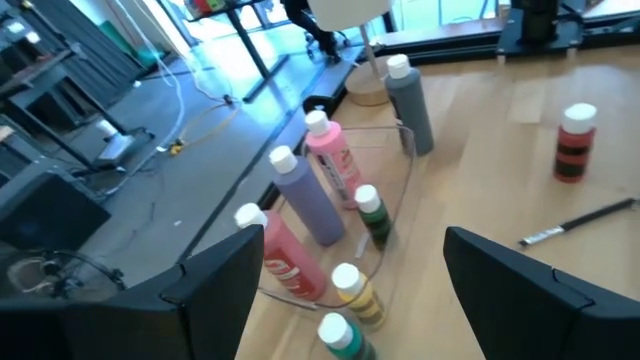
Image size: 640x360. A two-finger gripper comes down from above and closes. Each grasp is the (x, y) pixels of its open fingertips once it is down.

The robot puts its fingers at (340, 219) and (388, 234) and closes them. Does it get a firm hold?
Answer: No

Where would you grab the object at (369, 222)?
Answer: [[352, 219], [392, 202]]

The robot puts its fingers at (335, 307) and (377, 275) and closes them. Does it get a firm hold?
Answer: Yes

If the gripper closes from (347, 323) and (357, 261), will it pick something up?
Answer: Yes

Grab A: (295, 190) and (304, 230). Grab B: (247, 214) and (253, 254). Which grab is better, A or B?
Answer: B

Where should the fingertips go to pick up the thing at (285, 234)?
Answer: [[262, 254], [271, 204]]

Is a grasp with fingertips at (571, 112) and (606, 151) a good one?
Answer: Yes

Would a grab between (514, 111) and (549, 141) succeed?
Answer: No

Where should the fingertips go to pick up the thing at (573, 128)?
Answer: [[546, 132], [607, 135]]

